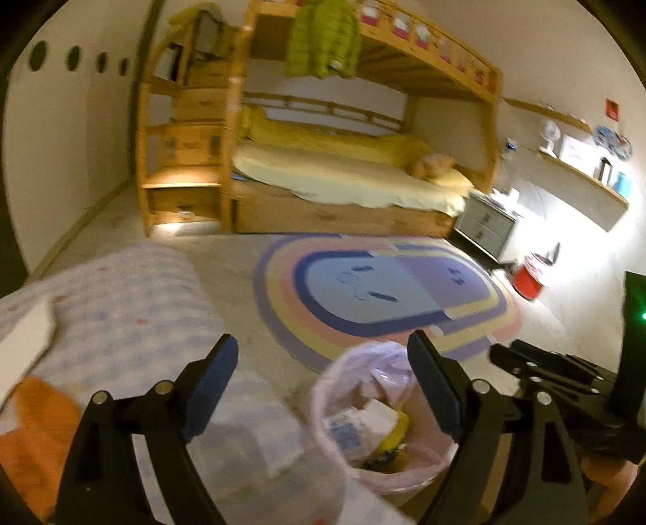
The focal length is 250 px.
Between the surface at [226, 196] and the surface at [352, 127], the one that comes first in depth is the surface at [226, 196].
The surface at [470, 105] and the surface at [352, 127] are 4 ft apart.
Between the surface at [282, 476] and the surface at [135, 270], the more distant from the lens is the surface at [135, 270].
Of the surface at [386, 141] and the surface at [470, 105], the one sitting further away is the surface at [386, 141].
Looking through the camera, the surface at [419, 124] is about 7 ft away.
